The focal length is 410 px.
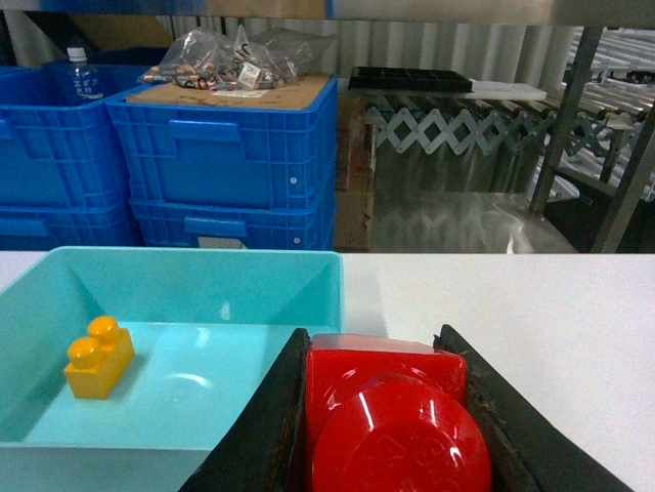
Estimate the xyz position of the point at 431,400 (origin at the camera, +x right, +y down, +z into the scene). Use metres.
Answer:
(0.016, 0.023, 0.067)

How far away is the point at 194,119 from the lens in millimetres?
604

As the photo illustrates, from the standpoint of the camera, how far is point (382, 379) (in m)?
0.072

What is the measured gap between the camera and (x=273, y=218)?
66.7 cm

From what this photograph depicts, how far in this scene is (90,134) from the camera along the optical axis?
60.5 cm

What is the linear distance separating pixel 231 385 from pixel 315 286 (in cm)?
13.6

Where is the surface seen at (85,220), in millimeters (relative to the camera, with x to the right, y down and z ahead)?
(-400, -58, 663)

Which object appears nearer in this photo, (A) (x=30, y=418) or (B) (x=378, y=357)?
(B) (x=378, y=357)

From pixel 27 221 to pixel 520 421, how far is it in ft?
2.574

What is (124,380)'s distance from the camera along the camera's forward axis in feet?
1.349

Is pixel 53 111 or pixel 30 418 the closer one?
pixel 30 418

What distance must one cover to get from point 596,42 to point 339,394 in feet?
4.689

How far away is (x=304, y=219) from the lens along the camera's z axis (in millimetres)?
665

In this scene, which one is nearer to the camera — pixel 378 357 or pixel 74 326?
pixel 378 357

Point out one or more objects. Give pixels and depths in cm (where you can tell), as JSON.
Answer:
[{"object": "blue box", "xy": [206, 277]}, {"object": "red block", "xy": [394, 409], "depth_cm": 6.4}, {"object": "grey scissor lattice", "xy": [461, 127], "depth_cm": 153.1}, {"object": "shelf", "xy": [567, 113], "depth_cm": 124.3}]

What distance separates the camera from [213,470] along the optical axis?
61 mm

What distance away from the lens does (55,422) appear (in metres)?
0.370

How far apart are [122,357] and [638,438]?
506mm
